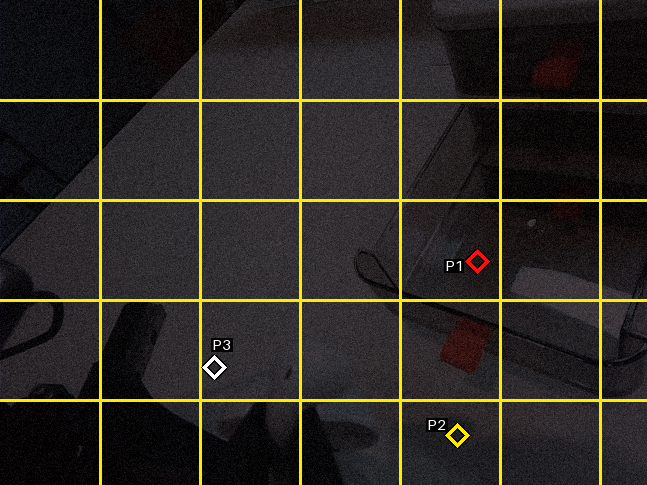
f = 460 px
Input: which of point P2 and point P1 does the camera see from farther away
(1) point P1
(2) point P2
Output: (1) point P1
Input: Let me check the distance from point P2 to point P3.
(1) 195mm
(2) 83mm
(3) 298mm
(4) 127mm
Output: (1) 195mm
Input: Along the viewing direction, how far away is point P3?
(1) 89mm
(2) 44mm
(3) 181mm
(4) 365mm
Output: (4) 365mm
